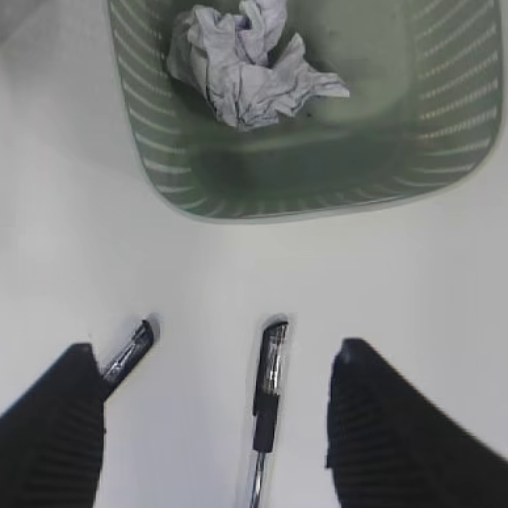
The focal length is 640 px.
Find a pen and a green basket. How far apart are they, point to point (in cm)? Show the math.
Pen: at (271, 366), depth ≈ 34.0 cm
Green basket: at (395, 12), depth ≈ 34.2 cm
Offset across the image ≈ 19.9 cm
Depth offset = 34.2 - 34.0 = 0.2 cm
Straight-line distance = sqrt(offset across the image^2 + depth offset^2) = sqrt(19.9^2 + 0.2^2) = 19.9 cm
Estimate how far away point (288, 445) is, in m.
0.343
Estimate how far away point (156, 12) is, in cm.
34.0
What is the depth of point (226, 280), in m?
0.349
